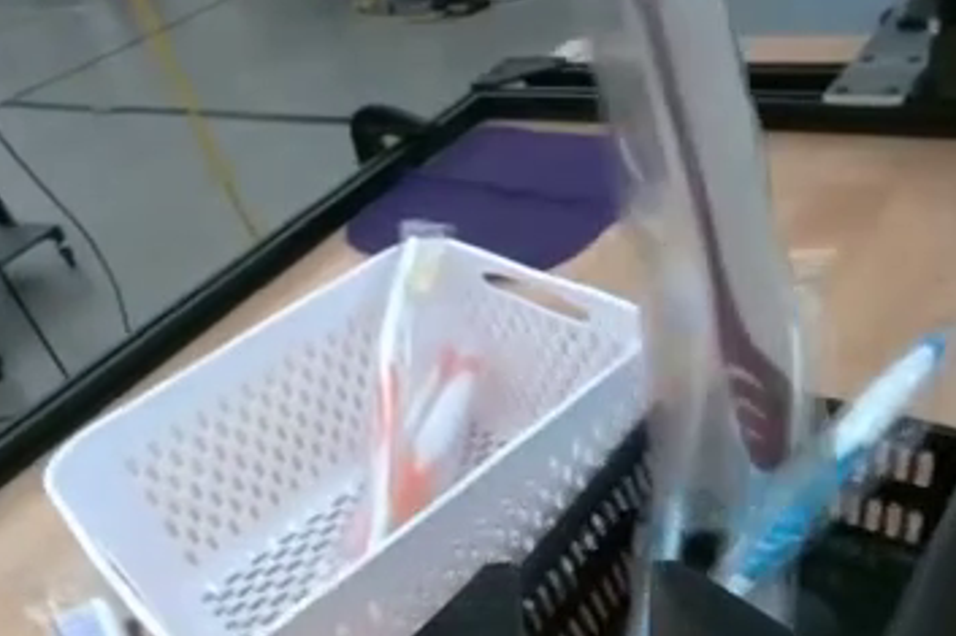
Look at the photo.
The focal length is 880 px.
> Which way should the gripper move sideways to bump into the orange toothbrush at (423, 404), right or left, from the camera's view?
Left.
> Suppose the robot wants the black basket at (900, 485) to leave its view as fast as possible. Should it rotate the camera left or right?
Left.
